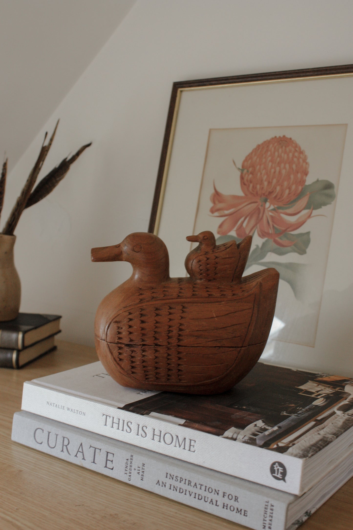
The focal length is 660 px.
Q1. What depth does the camera see the spot at pixel (53, 400) at?
1) 58.9 centimetres 2) 160.4 centimetres 3) 97.2 centimetres
A1. 1) 58.9 centimetres

Q2. From the camera, how far is the wooden duck trinket box at (185, 316)?
1) 58.0 centimetres 2) 160.9 centimetres 3) 96.6 centimetres
A2. 1) 58.0 centimetres

Q3. depth from camera for the book spine at (163, 436)
1) 37.6 centimetres 2) 76.9 centimetres 3) 53.8 centimetres
A3. 3) 53.8 centimetres

Q4. Based on this photo, what's the distance between the wooden duck trinket box at (185, 316) and the book spine at (163, 436)?
1) 10.5 centimetres 2) 19.9 centimetres 3) 38.0 centimetres 4) 5.5 centimetres
A4. 1) 10.5 centimetres

Q5. What distance is the spot at pixel (131, 303) from the camera at?
1) 27.8 centimetres 2) 58.9 centimetres
A5. 2) 58.9 centimetres

Q6. In the actual world, the spot at pixel (39, 396) is how far from the spot at pixel (131, 303)?
1) 4.3 centimetres 2) 7.2 centimetres 3) 11.9 centimetres
A6. 3) 11.9 centimetres

